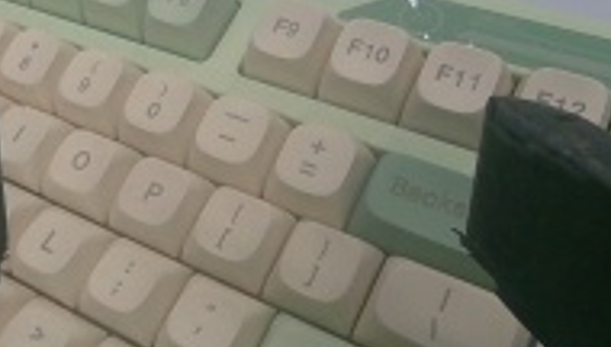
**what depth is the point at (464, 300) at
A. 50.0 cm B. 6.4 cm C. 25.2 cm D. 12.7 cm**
D

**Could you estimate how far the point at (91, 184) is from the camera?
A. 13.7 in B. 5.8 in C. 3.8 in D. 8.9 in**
B

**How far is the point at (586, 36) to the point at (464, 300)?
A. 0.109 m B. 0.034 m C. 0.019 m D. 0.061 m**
D

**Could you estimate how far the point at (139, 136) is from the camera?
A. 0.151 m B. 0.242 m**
A

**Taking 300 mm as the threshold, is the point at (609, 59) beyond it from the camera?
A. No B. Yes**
A

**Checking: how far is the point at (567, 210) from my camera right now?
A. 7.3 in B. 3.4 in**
B

